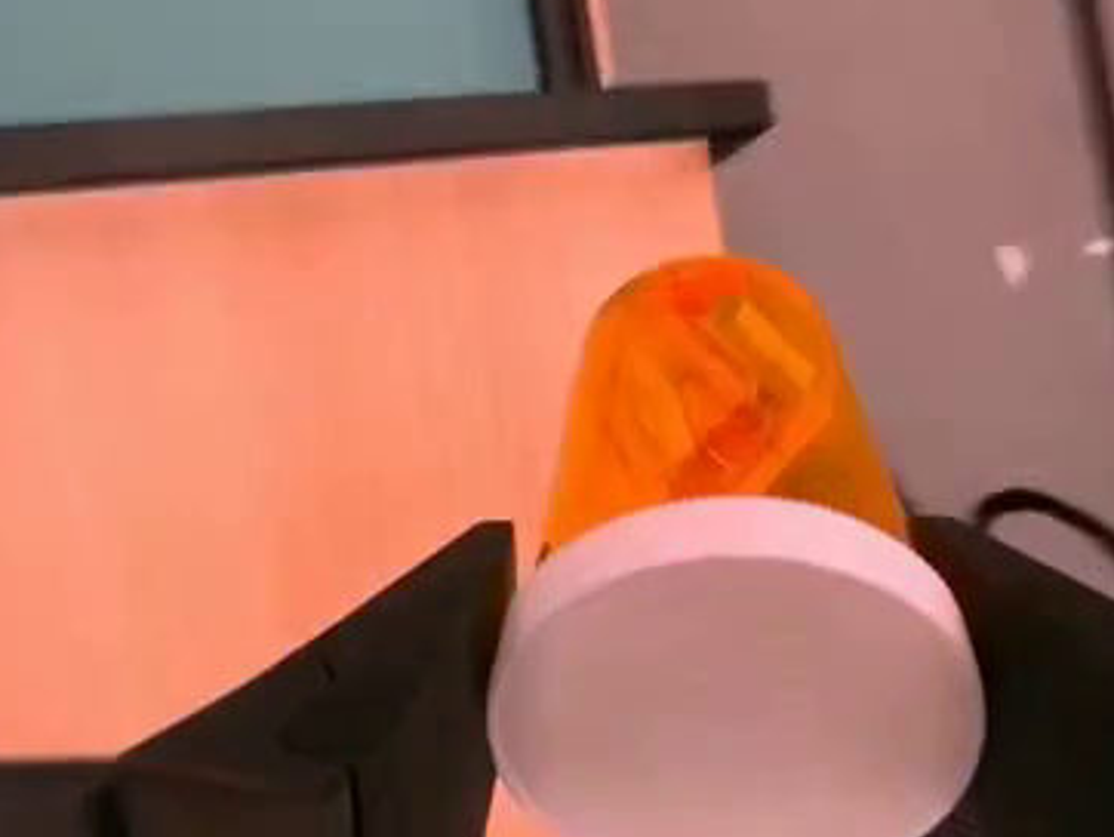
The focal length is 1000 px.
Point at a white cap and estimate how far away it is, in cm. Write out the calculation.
Position in the image: (737, 709)
Edge pixels: (493, 692), (980, 692)
Apparent size = 980 − 493 = 487 px
Actual size ≈ 4.1 cm
Depth = focal length × actual size ÷ apparent size = 1000 × 4.1 ÷ 487 = 8.4 cm
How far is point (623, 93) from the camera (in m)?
0.221
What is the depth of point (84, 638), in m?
0.203
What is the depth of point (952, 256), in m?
1.476
